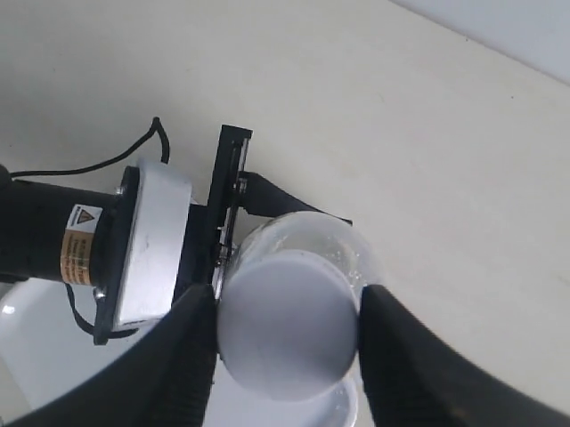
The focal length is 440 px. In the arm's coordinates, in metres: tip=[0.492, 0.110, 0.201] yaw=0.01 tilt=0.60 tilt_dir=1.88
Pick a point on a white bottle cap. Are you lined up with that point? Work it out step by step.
White bottle cap: at (287, 323)
Going straight down, the gripper lands at: (335, 302)
Offset right in the image ≈ 0.003 m
Offset up in the image ≈ 0.001 m
Image right, in the arm's axes = (cos(yaw), sin(yaw)) = (cos(0.01), sin(0.01)) = (1.000, 0.010)
Image up, in the arm's axes = (-sin(yaw), cos(yaw)) = (-0.010, 1.000)
Move = offset right × image right + offset up × image up = 0.003 × (1.000, 0.010) + 0.001 × (-0.010, 1.000) = (0.003, 0.001) m
Target = tip + move = (0.492, 0.110) + (0.003, 0.001) = (0.495, 0.111) m
Distance to move = √(0.003² + 0.001²) = 0.003 m
Lined up (within 0.02 m)? 0.003 < 0.02, so yes
